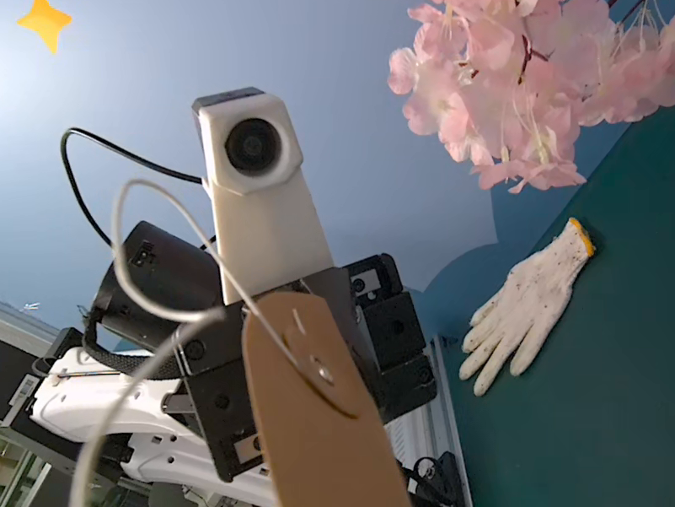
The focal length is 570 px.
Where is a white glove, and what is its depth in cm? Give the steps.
Position in the image: (511, 323)
Edges: (470, 376), (588, 237)
Apparent size = √((588 - 470)² + (376 - 237)²) = 182 px
Actual size ≈ 22.2 cm
Distance from the camera = focal length × actual size / apparent size = 570 × 22.2 / 182 = 69.5 cm
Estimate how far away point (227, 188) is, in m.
0.215
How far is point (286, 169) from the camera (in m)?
0.221
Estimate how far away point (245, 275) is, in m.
0.231
